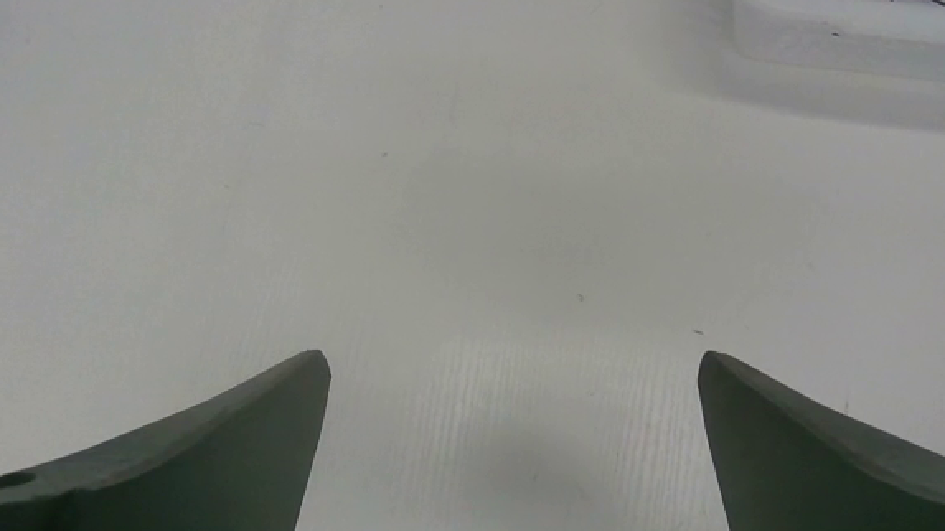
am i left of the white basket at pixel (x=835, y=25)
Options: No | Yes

Yes

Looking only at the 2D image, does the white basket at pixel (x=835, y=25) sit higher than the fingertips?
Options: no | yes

yes

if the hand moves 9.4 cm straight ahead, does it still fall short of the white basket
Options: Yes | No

Yes

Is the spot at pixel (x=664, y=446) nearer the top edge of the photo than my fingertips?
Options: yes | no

no

